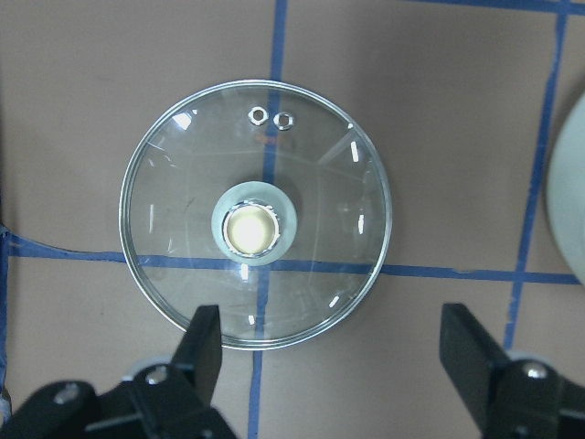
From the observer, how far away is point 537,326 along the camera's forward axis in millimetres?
408

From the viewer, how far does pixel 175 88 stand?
0.36m

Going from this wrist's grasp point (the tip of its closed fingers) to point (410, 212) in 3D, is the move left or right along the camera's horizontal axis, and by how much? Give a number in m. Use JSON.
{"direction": "right", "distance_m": 0.089}

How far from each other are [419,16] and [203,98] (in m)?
0.19

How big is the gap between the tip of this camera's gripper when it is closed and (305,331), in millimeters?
250

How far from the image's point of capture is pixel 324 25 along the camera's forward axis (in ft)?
1.17

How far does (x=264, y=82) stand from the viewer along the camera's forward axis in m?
0.36

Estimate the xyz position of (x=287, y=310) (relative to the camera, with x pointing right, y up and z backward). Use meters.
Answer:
(-0.012, -0.086, -0.396)

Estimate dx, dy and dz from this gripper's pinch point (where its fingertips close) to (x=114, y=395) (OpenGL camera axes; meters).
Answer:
(-0.057, -0.005, 0.055)

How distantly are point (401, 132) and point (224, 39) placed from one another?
0.557 feet

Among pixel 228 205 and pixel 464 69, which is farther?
pixel 464 69

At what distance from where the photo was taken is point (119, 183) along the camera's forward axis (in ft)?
1.22

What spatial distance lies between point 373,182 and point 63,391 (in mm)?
316

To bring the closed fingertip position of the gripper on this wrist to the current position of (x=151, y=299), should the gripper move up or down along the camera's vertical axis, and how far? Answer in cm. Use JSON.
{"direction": "down", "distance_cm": 3.4}

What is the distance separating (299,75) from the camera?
0.36m

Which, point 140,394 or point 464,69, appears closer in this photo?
point 140,394

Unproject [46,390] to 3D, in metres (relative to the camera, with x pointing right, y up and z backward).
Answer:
(-0.058, -0.039, -0.098)

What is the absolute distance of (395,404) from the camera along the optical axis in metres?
0.42

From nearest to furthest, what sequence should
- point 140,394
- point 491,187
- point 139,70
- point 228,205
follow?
point 140,394 < point 228,205 < point 139,70 < point 491,187

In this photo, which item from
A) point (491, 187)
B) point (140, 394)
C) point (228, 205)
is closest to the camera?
point (140, 394)

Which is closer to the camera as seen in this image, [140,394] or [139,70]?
[140,394]

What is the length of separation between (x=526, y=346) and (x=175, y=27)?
43.1 cm

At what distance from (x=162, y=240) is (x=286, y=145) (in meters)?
0.14

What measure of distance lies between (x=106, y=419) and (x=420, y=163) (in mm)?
334

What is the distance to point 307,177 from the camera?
377mm

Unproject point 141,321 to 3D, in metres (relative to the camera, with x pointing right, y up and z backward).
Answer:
(-0.146, -0.095, -0.392)

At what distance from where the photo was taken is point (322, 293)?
39.5 centimetres
